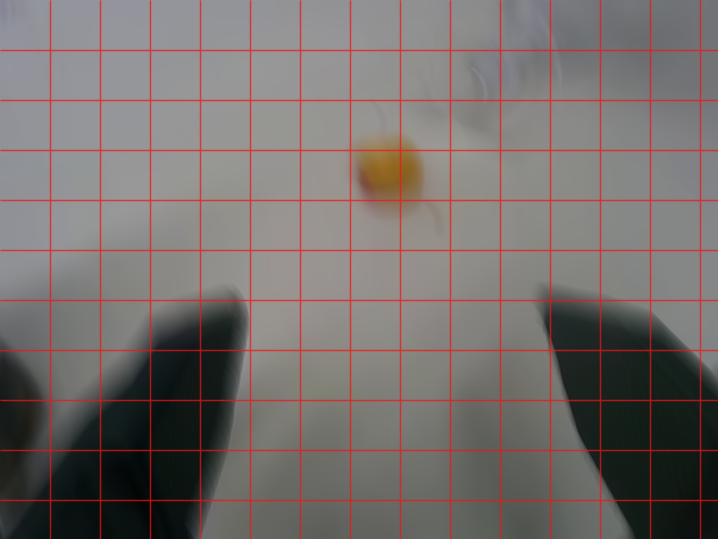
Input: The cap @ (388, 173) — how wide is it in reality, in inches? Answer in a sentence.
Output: It measures about 1.1 in.
